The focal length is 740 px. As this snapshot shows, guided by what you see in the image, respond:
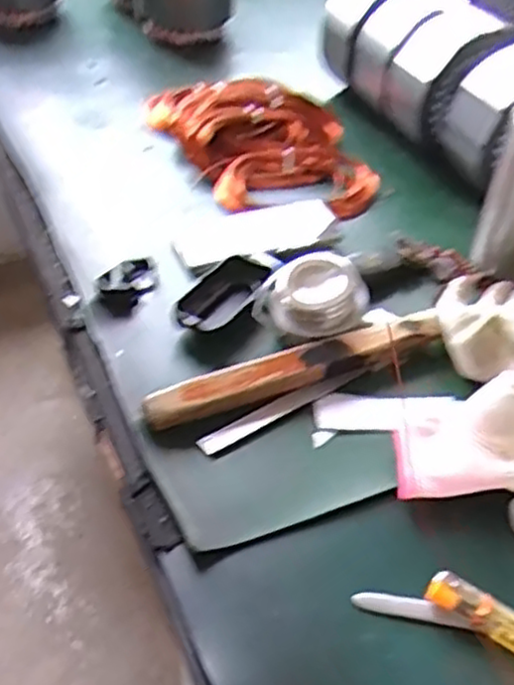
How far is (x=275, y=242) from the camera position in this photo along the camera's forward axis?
755 millimetres

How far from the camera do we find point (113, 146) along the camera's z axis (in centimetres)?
95.1

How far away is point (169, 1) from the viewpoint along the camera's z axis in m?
1.129

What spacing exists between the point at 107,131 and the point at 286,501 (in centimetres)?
63.3

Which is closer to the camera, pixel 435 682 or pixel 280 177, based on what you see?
pixel 435 682

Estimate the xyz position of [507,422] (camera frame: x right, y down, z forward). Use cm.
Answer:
(18.3, 5.9, 54.3)

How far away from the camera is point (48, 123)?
3.220 ft

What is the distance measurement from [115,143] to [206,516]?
1.973ft

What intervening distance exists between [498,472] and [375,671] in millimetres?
168

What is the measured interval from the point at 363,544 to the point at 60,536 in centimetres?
104.2

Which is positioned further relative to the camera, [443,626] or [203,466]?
[203,466]

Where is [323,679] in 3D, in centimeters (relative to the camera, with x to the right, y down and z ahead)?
(4.0, 20.1, 42.6)

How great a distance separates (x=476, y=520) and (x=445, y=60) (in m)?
0.575

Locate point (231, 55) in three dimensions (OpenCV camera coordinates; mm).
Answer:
(-42, -466, 1239)

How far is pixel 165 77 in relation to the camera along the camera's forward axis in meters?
1.185

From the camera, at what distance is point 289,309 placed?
64.0 cm

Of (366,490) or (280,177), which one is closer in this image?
(366,490)

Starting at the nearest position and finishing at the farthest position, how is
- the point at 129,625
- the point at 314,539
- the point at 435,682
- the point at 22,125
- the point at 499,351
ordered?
the point at 435,682 < the point at 314,539 < the point at 499,351 < the point at 22,125 < the point at 129,625

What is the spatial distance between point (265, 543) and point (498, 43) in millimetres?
614

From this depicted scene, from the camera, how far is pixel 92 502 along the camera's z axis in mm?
1446

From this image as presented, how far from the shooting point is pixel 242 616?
0.449m

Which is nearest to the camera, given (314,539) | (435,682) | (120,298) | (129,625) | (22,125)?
(435,682)

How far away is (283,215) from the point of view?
780mm
